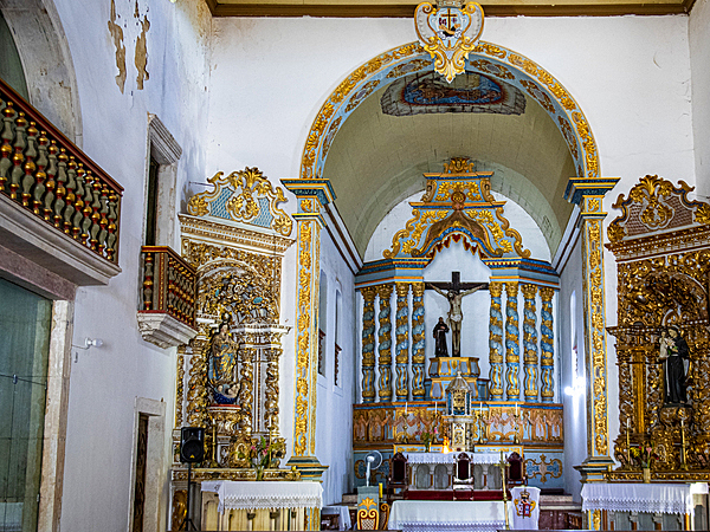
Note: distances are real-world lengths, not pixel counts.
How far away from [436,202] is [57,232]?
563 inches

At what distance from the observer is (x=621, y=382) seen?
45.3ft

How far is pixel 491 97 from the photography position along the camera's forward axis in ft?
60.0

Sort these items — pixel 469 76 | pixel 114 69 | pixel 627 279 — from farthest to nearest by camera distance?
pixel 469 76 > pixel 627 279 > pixel 114 69

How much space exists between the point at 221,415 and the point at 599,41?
7.87 m

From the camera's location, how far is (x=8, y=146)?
303 inches

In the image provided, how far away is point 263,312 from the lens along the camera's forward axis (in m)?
14.5

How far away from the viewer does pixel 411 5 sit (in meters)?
15.2

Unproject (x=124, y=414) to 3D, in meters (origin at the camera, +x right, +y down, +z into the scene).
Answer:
(-2.56, 1.67, 11.40)

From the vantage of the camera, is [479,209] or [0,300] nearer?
[0,300]

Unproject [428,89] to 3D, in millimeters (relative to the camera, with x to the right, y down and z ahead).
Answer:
(1353, -3228, 18083)

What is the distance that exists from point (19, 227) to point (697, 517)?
8.97 metres

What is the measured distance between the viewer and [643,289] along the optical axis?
13.6 meters

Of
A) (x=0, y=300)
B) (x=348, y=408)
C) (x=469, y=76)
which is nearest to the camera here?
(x=0, y=300)

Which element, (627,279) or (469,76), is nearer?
(627,279)

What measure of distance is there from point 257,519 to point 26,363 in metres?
5.20

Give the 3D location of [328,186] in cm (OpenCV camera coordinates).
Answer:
(-40, -123, 1537)

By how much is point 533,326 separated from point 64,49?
14.4 meters

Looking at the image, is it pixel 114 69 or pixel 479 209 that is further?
pixel 479 209

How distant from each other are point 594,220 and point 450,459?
6.12 m

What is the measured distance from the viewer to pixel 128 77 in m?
11.6

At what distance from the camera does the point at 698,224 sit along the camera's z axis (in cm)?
1283

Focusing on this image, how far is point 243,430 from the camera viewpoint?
14.0 m
